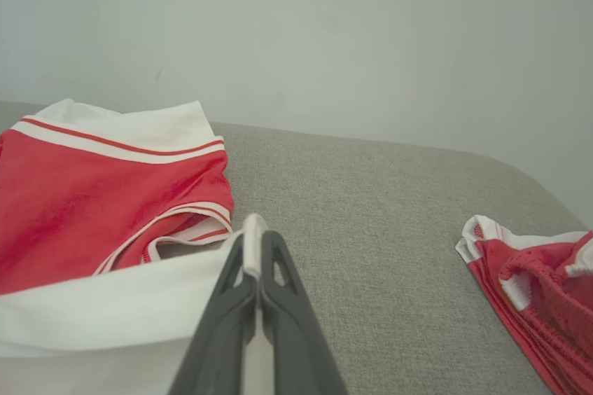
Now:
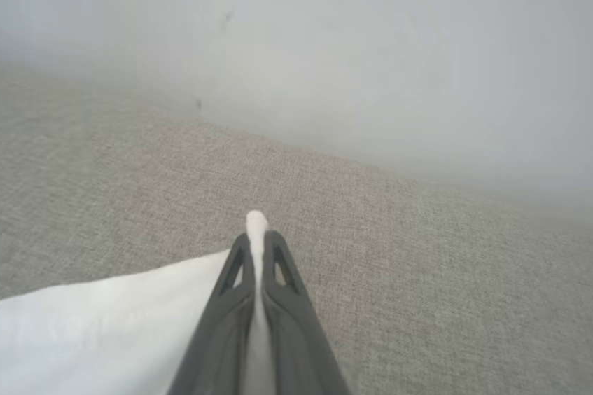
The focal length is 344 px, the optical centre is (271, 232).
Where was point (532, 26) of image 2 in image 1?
[302, 56]
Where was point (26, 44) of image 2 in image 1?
[4, 96]
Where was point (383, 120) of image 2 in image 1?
[244, 119]
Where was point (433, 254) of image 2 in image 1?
[245, 133]
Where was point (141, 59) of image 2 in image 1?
[88, 99]
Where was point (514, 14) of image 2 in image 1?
[292, 51]
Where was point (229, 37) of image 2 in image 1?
[145, 79]
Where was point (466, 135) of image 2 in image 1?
[292, 121]
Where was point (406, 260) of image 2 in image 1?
[232, 134]
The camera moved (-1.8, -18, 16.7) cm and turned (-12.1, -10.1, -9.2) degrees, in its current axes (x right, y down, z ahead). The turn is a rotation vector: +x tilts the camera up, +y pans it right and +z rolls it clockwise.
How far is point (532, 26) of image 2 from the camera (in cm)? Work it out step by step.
Same point in image 1: (302, 56)
Lens distortion: too large to triangulate
Depth ~ 23.9 cm
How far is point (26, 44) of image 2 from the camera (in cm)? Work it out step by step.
Same point in image 1: (4, 96)
Lens distortion: too large to triangulate
Depth ~ 35.4 cm
